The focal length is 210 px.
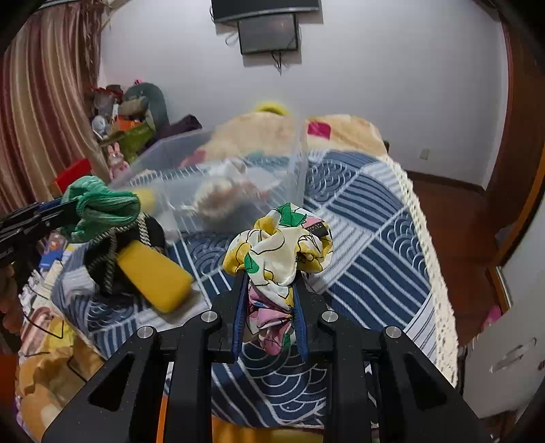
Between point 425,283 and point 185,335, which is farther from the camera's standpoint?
point 425,283

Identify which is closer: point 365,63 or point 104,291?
point 104,291

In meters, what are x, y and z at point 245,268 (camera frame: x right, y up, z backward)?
(-0.011, -0.022, -0.107)

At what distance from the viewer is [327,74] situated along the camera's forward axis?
114.9 centimetres

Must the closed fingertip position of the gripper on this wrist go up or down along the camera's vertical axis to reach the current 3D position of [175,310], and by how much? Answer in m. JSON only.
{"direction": "down", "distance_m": 0.037}

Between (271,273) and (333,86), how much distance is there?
157.0cm

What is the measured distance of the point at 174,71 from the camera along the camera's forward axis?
126.6 centimetres

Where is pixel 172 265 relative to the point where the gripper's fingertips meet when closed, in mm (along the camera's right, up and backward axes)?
(-77, 5, -27)

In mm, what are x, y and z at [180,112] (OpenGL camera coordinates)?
(-749, 991, -1529)

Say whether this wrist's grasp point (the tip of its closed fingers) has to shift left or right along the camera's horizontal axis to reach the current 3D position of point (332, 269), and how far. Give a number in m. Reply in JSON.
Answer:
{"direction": "right", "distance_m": 0.054}

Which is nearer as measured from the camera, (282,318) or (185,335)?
(185,335)

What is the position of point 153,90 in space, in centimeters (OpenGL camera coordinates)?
(-95.7, 114.7, -131.9)

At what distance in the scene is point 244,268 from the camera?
4.20 inches

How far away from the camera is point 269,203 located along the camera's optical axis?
0.18 m

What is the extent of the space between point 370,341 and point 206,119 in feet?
6.05

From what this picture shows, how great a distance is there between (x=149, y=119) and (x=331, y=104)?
4.796 feet

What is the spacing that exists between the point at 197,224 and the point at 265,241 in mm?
144

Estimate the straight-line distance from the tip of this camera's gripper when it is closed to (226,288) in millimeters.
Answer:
58

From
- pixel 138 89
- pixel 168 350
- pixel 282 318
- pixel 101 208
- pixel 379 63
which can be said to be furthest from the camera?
pixel 138 89

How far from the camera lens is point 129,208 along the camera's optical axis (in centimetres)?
15.3

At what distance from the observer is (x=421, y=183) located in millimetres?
1463

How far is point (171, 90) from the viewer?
139.0cm

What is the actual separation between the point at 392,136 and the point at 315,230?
1697 millimetres

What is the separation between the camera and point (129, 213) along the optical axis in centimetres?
15.4

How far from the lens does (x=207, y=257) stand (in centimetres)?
20.4

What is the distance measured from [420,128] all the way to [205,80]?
1737mm

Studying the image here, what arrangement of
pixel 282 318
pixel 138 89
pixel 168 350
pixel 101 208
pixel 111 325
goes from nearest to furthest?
pixel 168 350
pixel 282 318
pixel 101 208
pixel 111 325
pixel 138 89
